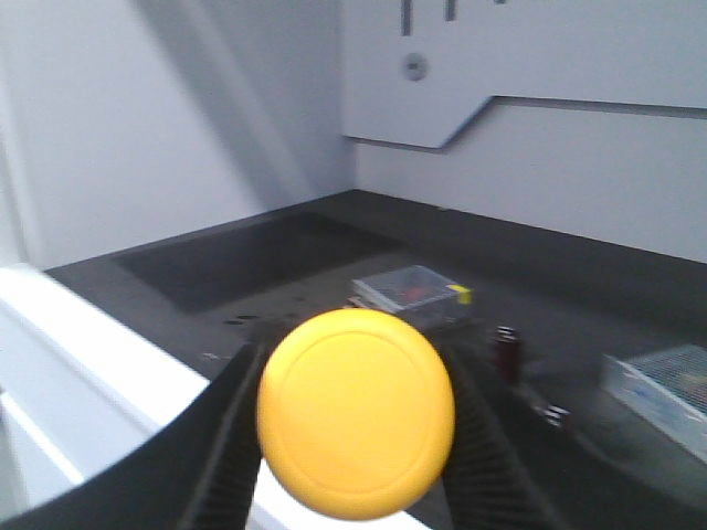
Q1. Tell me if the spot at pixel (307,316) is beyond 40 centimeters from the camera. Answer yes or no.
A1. Yes

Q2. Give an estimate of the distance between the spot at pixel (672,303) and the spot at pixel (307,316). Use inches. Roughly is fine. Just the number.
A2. 19

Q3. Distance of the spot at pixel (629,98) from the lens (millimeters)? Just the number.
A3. 861

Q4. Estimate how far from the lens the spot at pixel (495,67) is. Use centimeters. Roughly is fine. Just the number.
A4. 98

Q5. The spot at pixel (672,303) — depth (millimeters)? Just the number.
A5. 737

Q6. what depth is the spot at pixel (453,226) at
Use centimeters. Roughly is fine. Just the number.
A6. 104

